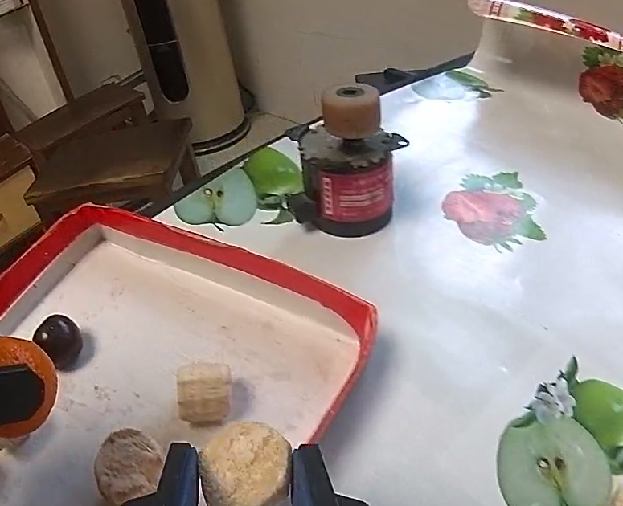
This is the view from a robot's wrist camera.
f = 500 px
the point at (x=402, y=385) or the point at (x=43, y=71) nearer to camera the point at (x=402, y=385)
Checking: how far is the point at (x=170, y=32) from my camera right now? 166.3 centimeters
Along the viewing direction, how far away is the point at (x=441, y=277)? 28.5 centimeters
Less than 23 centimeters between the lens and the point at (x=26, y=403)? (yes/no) yes
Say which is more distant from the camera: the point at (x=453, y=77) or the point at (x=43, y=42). the point at (x=43, y=42)
